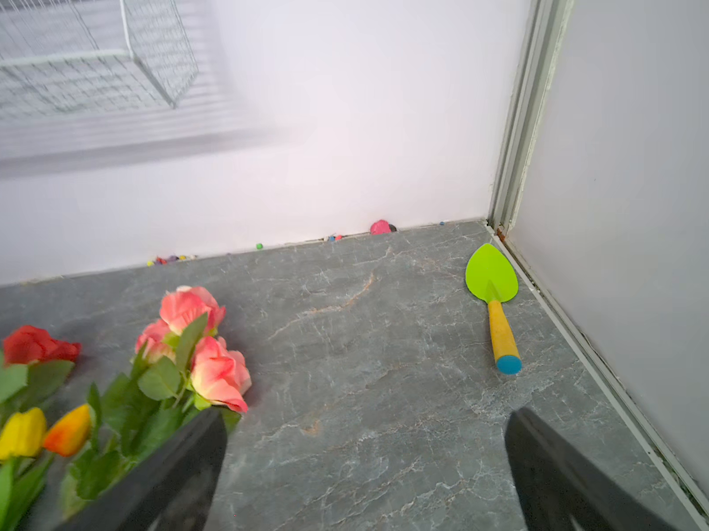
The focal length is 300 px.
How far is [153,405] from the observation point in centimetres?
31.3

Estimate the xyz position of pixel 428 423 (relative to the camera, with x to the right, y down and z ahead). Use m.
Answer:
(0.077, 0.151, 0.308)

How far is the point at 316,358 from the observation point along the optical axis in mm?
376

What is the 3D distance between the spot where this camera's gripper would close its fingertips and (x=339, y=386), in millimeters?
263

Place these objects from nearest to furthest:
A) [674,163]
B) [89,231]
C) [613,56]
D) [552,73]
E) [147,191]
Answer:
[674,163], [613,56], [552,73], [147,191], [89,231]

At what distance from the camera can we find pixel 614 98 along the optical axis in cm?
32.6

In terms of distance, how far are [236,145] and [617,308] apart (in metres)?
0.54

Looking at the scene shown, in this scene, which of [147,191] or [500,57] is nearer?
[500,57]

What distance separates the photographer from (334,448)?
0.987ft

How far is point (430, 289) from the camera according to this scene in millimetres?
442

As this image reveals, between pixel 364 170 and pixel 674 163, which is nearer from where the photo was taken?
pixel 674 163

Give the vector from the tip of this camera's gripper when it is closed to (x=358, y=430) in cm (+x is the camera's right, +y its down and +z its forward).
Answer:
(0.1, 11.0, 21.4)

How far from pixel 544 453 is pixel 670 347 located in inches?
13.39

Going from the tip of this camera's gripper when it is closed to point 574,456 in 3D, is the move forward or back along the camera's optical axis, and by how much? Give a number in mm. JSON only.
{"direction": "back", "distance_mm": 25}

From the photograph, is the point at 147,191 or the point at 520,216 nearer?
the point at 147,191

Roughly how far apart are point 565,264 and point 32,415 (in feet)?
2.19

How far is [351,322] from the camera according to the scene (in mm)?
412

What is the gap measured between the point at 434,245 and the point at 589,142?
245 mm

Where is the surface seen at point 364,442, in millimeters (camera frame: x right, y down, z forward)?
(10, 165, 301)

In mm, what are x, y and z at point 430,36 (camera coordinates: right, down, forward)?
(99, -280, 382)

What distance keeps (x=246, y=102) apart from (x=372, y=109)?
6.99 inches

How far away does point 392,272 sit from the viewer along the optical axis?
0.47 metres

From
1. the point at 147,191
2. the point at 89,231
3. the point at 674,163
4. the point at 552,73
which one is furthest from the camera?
the point at 89,231

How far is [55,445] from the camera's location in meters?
0.31

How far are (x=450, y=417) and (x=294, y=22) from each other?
18.23 inches

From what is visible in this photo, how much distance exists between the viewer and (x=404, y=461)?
0.938ft

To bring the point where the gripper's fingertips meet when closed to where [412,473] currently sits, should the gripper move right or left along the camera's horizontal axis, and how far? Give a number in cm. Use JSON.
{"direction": "right", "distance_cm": 5.1}
